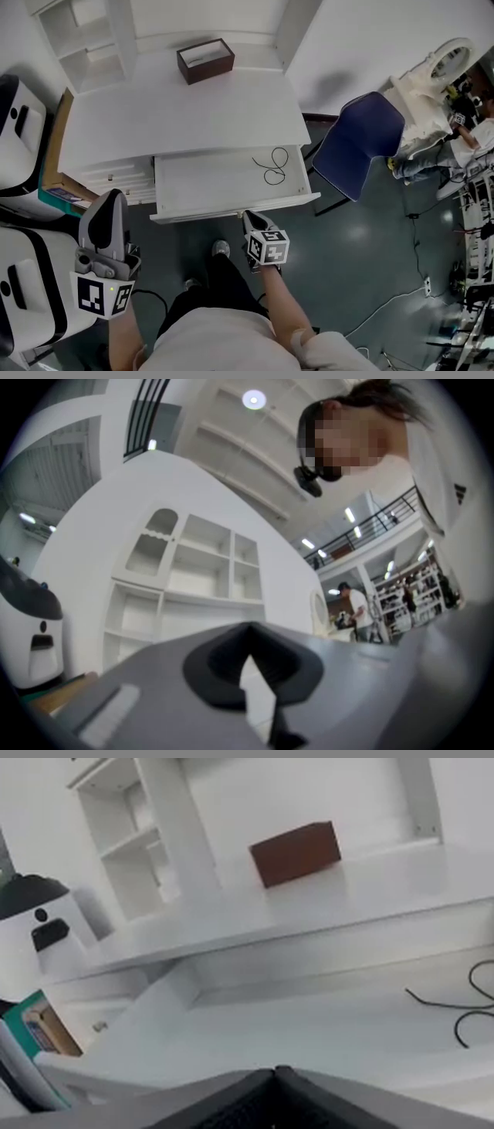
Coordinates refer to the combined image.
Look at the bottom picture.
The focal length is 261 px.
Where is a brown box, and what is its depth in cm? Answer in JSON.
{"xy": [292, 854], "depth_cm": 57.7}
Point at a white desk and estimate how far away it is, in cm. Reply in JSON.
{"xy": [315, 910], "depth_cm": 32.5}
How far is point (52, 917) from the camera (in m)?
0.799
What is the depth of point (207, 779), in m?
0.800
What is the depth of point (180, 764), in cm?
77.6
